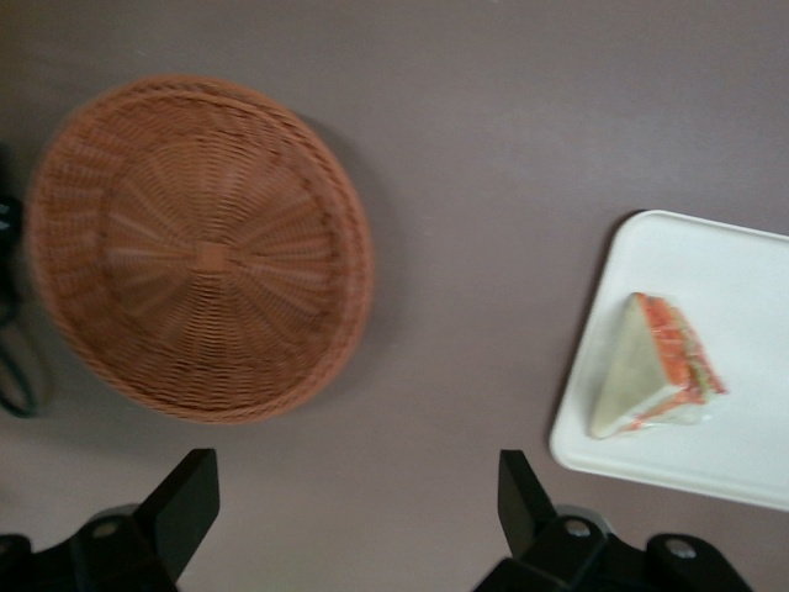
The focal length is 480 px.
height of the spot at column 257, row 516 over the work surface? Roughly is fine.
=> 0 cm
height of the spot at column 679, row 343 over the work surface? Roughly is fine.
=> 6 cm
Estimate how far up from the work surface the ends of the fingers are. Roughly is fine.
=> 30 cm
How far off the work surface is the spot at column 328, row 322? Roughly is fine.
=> 3 cm
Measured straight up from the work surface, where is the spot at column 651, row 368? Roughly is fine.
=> 7 cm
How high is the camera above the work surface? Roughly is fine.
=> 44 cm
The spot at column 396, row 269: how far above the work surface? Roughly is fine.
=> 0 cm
